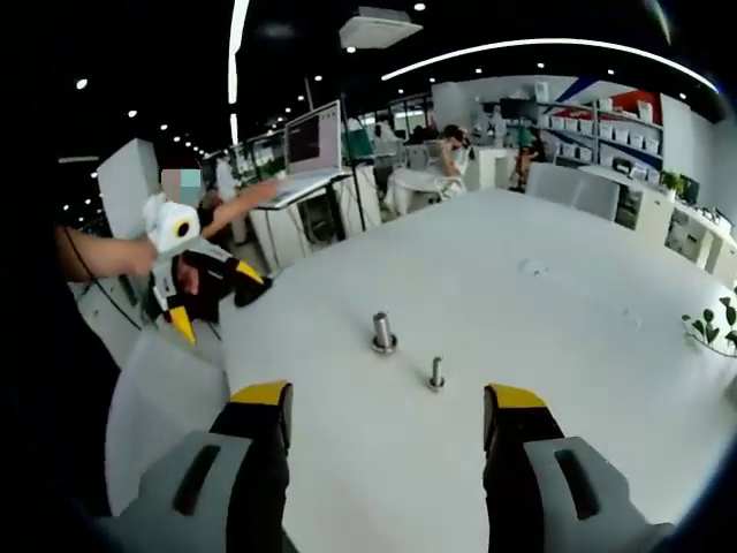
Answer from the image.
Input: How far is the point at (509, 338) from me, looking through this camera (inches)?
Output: About 12.6 inches
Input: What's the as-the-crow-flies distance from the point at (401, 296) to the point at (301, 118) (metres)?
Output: About 0.832 metres
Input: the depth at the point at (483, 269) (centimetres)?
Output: About 47.7 centimetres
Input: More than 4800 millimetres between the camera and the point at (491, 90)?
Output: No
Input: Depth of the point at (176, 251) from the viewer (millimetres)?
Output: About 249 millimetres
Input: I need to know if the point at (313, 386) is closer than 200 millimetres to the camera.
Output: No
